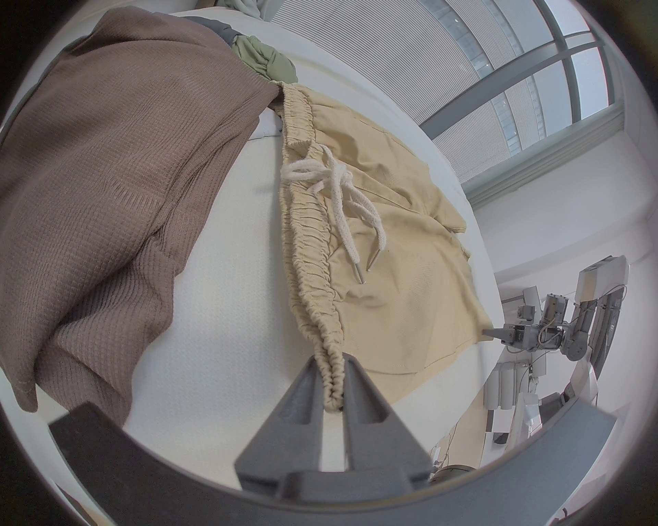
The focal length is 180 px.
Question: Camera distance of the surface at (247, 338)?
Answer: 9.2 cm

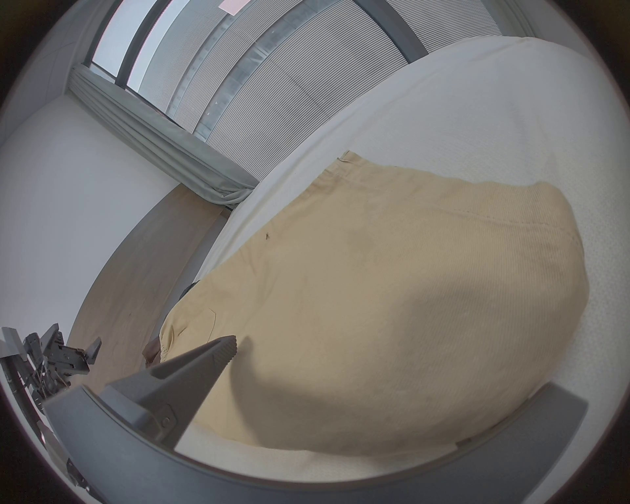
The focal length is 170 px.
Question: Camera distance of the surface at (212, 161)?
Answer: 93.9 cm

